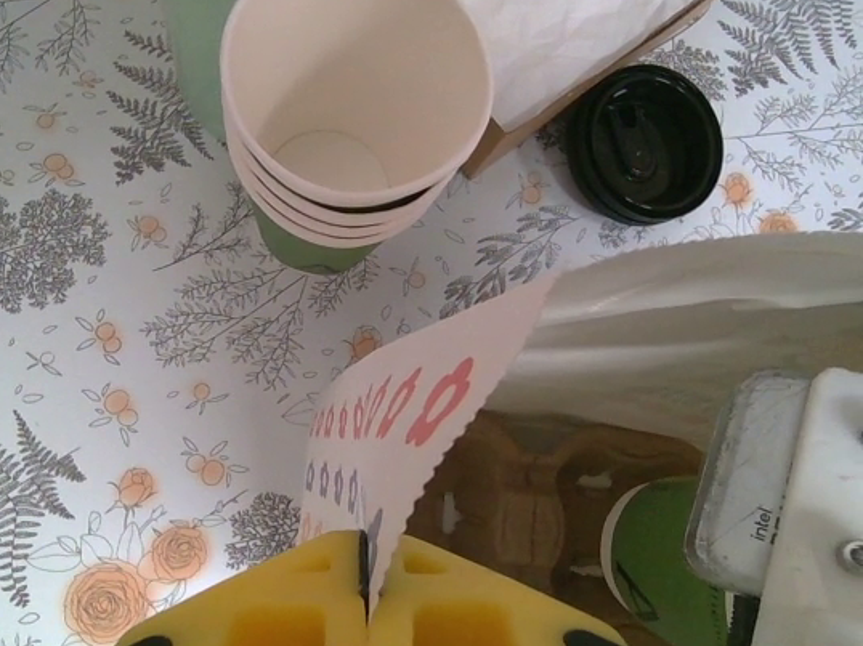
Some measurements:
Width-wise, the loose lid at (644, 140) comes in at 9.1 cm.
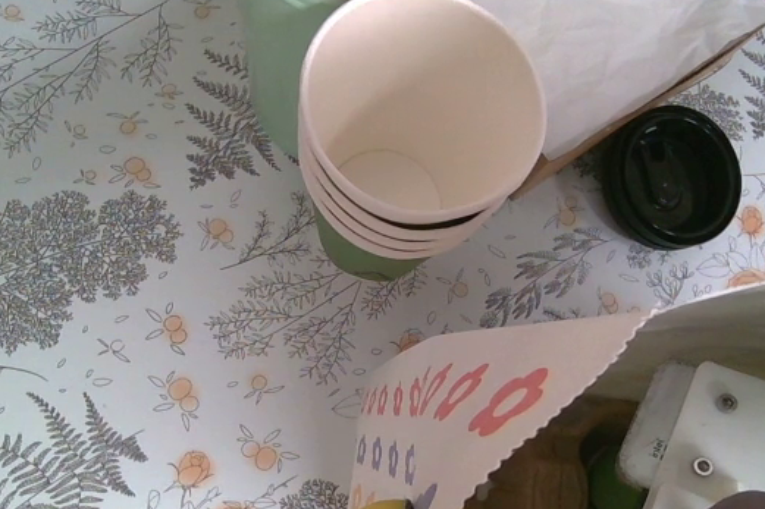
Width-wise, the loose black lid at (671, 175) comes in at 9.1 cm.
